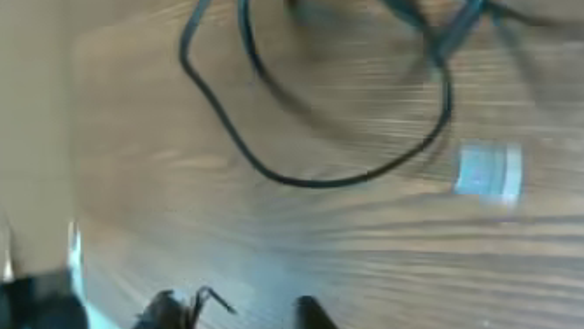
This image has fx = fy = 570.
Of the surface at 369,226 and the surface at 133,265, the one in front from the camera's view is the surface at 369,226.
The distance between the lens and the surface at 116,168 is 30.3 inches.
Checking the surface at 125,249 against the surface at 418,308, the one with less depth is the surface at 418,308.
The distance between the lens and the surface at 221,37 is 21.2 inches.
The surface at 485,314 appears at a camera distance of 13.9 inches.
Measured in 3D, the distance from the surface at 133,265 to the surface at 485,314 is 20.4 inches.
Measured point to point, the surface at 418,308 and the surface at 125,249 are 19.3 inches apart.
